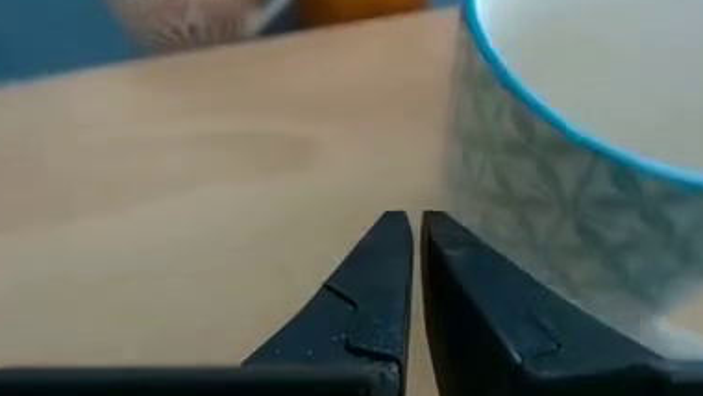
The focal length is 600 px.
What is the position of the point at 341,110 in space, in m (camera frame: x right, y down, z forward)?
(-0.004, -0.036, 0.242)

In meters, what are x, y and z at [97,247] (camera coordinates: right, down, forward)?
(-0.084, 0.016, 0.205)

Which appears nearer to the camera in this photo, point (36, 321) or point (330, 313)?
point (330, 313)

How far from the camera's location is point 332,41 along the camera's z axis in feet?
0.86

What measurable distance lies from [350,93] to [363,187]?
46 millimetres

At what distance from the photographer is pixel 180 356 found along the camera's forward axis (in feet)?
0.61

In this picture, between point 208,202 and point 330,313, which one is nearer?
point 330,313

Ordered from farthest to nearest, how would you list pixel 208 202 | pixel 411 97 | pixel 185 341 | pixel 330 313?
pixel 411 97, pixel 208 202, pixel 185 341, pixel 330 313

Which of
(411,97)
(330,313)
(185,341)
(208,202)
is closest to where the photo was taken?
(330,313)

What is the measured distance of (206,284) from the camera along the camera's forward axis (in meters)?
0.20

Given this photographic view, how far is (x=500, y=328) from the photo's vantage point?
6.8 centimetres

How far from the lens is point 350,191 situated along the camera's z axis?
0.22m

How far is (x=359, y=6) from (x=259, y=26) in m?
0.05

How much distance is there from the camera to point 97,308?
19.3cm

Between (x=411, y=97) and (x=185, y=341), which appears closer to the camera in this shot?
(x=185, y=341)

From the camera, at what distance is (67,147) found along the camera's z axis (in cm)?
22.7

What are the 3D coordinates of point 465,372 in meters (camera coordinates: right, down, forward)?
(0.015, 0.023, 0.081)

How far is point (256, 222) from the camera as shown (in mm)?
212

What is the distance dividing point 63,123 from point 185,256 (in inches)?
3.08

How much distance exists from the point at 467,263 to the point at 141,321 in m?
0.14

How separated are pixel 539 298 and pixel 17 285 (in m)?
0.18

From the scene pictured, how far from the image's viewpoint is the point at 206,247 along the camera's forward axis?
0.21m

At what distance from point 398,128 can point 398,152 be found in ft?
0.04
